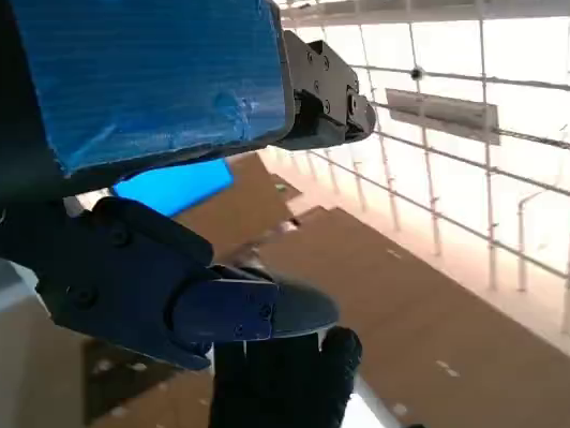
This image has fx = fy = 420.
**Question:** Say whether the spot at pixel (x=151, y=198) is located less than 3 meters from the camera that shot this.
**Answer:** yes

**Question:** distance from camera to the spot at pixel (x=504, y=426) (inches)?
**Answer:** 68.8 inches

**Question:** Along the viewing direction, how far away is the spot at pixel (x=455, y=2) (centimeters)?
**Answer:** 231.7 centimeters

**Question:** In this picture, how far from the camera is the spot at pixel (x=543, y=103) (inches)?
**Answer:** 84.4 inches

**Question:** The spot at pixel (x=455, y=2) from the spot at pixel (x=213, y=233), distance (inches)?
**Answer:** 110.7 inches

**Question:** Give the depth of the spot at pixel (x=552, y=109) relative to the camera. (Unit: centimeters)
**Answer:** 212.0 centimeters

